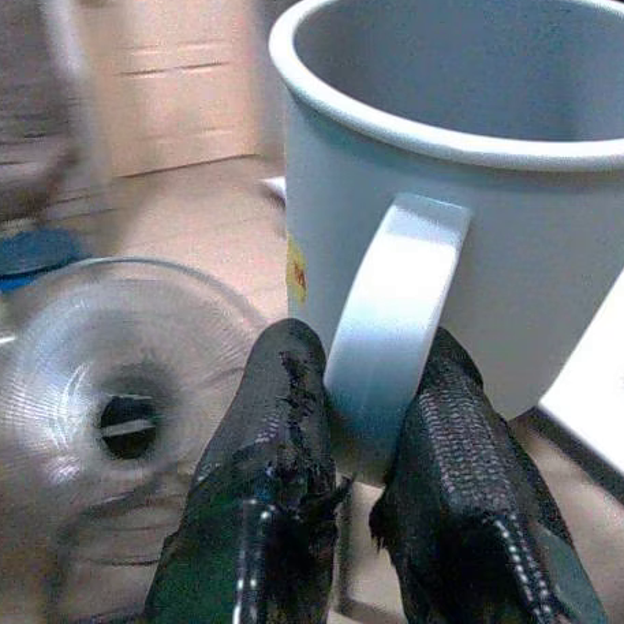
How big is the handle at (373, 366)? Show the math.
Actual span ≈ 4.2 cm
Edge pixels: (341, 470), (427, 198)
Span in pixels = √((427 - 341)² + (470 - 198)²) = 285 px
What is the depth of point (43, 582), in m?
0.879
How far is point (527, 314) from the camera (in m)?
0.105
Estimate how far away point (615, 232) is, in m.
0.093
